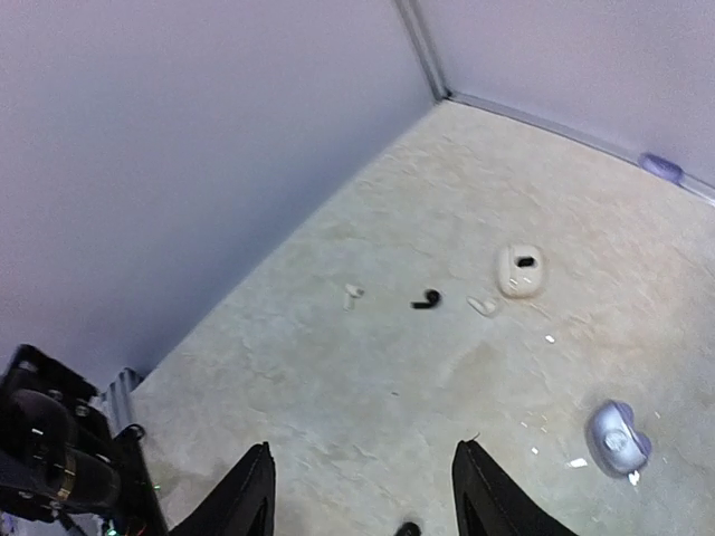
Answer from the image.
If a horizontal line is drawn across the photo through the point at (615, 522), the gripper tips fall above it.
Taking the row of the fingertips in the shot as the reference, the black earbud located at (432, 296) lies above it.
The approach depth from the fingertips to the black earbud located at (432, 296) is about 270 mm.
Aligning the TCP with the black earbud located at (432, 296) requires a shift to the right.
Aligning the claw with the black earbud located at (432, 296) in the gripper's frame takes 75 mm to the right and 99 mm down.
